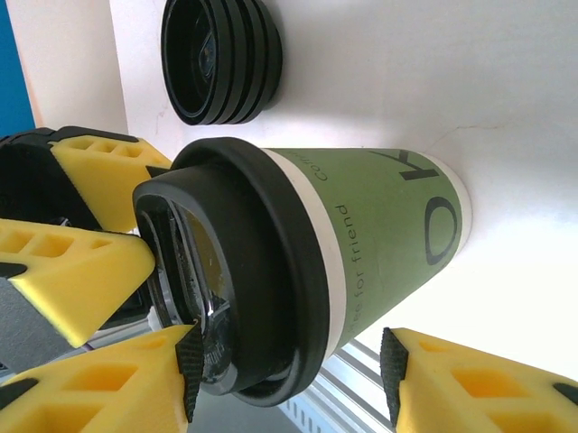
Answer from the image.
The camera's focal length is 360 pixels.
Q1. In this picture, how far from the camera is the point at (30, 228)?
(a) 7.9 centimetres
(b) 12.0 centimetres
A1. (b)

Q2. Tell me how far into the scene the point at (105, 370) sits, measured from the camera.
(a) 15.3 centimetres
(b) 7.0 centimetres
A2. (b)

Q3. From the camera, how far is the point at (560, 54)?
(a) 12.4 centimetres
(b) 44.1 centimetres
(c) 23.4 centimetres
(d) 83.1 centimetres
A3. (a)

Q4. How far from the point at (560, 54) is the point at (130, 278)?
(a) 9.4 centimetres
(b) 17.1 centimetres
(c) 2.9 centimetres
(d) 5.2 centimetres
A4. (b)

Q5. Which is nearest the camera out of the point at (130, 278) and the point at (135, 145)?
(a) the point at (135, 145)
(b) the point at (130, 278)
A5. (b)

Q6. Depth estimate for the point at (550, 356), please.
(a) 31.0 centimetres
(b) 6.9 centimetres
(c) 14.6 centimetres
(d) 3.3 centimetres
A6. (c)

